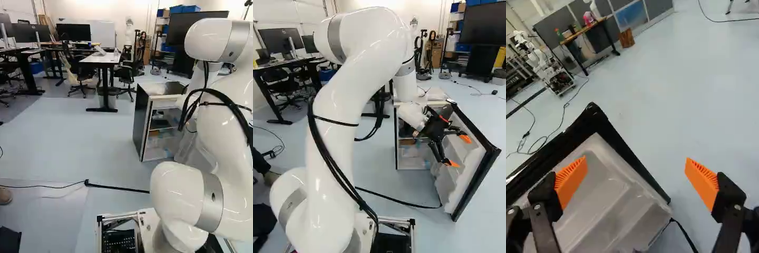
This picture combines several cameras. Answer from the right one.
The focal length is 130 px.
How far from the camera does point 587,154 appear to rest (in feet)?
0.74

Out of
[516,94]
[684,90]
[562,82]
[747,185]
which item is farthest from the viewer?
[516,94]

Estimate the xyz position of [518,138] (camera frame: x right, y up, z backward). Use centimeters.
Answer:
(-198.5, -22.2, -223.5)

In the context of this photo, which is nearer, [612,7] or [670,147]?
[670,147]

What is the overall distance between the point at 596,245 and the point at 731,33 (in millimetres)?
2748

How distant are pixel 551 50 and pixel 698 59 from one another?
105.03 inches

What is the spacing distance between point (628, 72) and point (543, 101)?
2209 mm

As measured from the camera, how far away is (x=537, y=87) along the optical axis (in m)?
4.04

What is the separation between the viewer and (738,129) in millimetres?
910

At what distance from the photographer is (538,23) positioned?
2.54 metres

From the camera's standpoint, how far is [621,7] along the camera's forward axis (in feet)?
9.95

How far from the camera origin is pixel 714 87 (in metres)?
1.28

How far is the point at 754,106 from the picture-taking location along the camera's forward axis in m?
0.98

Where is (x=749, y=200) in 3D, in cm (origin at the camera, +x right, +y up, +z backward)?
(64.5, -40.9, -63.4)

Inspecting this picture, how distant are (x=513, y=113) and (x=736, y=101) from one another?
15.247 ft

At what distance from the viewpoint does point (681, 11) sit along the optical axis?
11.396 feet

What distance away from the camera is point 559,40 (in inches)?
107.33

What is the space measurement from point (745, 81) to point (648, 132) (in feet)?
3.51

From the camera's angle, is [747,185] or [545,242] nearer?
[545,242]

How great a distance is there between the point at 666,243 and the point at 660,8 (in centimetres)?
466.0

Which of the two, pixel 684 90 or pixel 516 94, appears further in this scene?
pixel 516 94

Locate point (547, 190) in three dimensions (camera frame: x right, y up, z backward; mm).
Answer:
(-77, -58, -113)

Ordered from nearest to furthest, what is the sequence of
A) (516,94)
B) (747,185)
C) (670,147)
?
(747,185) < (670,147) < (516,94)
